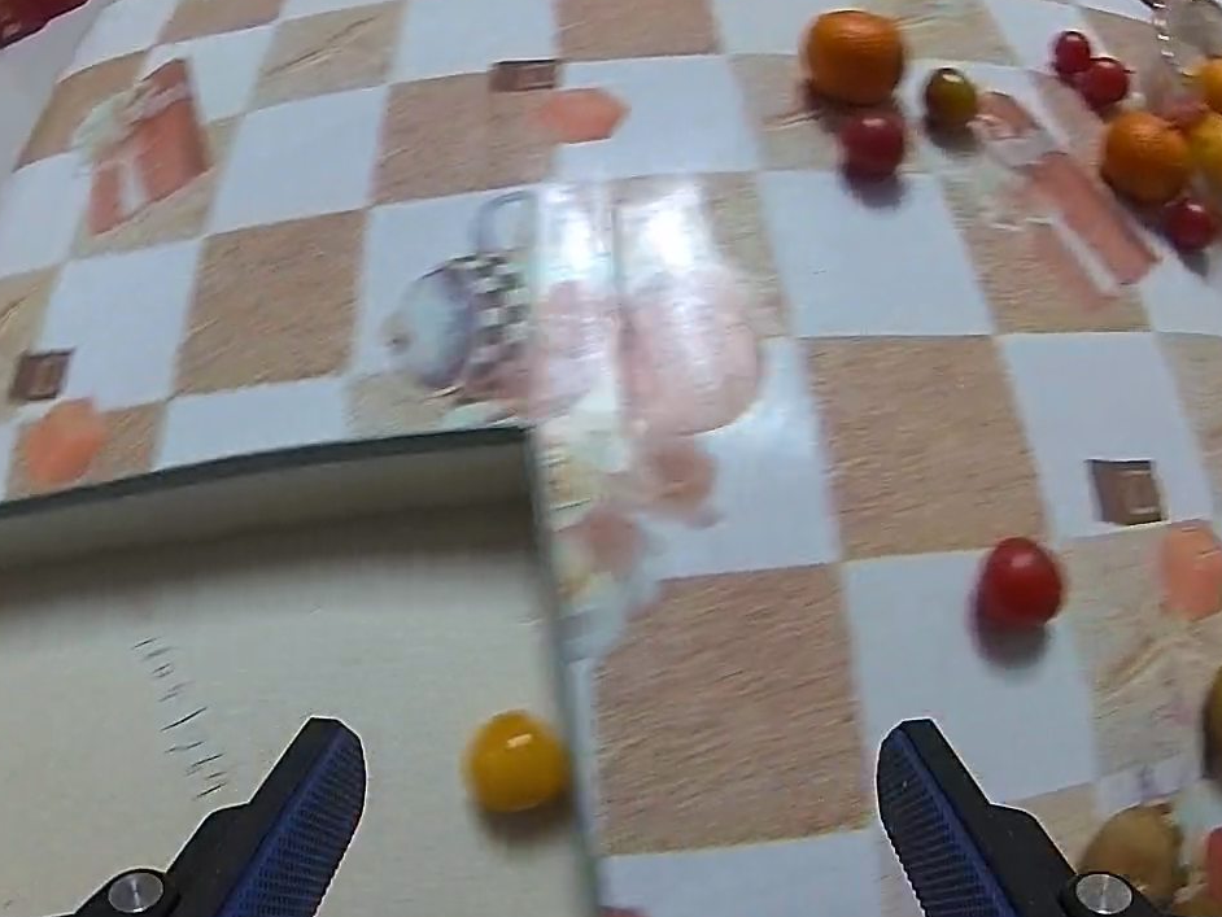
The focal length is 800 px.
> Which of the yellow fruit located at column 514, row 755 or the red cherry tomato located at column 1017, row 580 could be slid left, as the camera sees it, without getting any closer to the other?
the yellow fruit
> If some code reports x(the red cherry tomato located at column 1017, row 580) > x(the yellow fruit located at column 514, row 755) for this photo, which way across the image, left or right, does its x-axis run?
right
